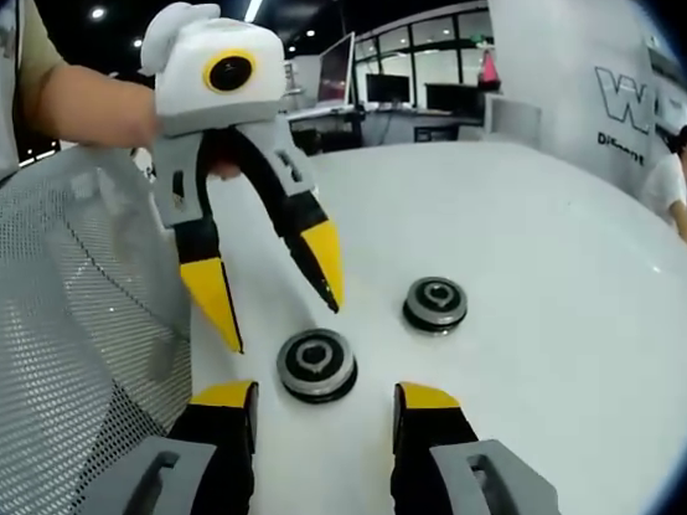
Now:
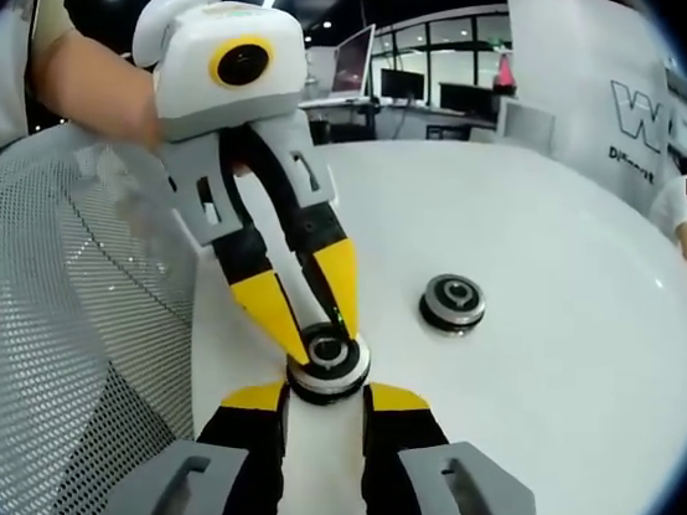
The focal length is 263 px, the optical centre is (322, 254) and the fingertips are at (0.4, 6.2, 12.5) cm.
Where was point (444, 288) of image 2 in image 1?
[425, 291]
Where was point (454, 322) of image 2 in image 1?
[436, 322]
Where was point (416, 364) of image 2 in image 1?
[400, 364]
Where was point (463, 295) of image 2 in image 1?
[444, 297]
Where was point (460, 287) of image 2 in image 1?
[441, 288]
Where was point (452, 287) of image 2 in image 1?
[432, 289]
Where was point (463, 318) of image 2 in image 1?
[445, 318]
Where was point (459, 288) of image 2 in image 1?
[440, 290]
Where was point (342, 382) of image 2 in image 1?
[328, 383]
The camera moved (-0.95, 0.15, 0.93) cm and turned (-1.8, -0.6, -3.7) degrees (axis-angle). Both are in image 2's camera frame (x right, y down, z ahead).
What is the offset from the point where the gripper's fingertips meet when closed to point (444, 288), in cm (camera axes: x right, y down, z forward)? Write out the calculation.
Same point in image 1: (425, 291)
Lens distortion: too large to triangulate
Depth by eye ~ 15.3 cm
Right of the camera ~ 7.7 cm
Down from the camera ~ 2.1 cm
Offset = (right, down, depth) - fingertips = (7.7, 2.1, 15.3) - (0.4, 6.2, 12.5) = (7.3, -4.1, 2.8) cm
Between the fingers? no
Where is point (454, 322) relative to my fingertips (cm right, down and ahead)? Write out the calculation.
Same point in image 1: (436, 322)
Lens distortion: too large to triangulate
Depth by eye ~ 13.8 cm
Right of the camera ~ 7.8 cm
Down from the camera ~ 4.0 cm
Offset = (right, down, depth) - fingertips = (7.8, 4.0, 13.8) - (0.4, 6.2, 12.5) = (7.4, -2.2, 1.3) cm
Between the fingers? no
